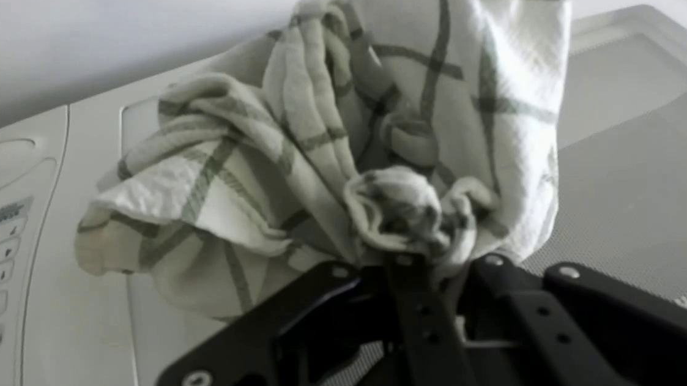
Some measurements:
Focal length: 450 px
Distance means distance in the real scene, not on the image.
Euclidean the point at (413, 260)–the point at (650, 16): 29.0cm.
far object the point at (30, 214) vs the point at (151, 63): The point at (151, 63).
which nearer the point at (599, 103) or the point at (413, 260): The point at (413, 260).
